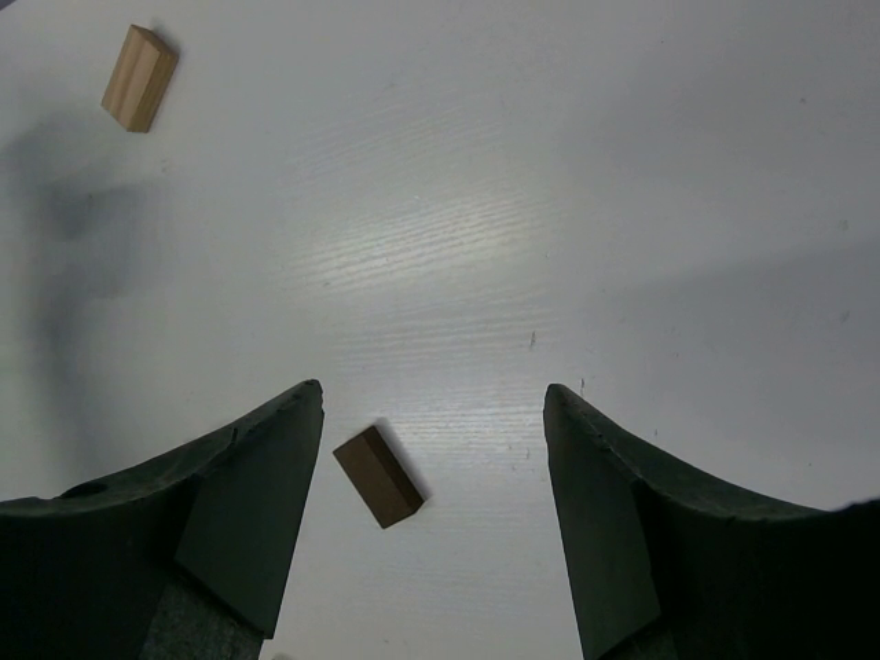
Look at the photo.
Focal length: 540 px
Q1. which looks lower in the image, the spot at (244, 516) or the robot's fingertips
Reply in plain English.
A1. The spot at (244, 516) is lower in the image.

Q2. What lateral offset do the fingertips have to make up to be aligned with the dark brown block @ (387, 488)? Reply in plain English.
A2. The sideways correction needed to align the end effector with the dark brown block @ (387, 488) is 0.035 m left.

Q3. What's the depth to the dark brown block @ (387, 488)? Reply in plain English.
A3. Seen from the camera, the dark brown block @ (387, 488) lies at a depth of 0.335 m.

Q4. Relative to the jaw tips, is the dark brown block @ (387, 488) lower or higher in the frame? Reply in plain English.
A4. In the frame, the dark brown block @ (387, 488) appears lower than the jaw tips.

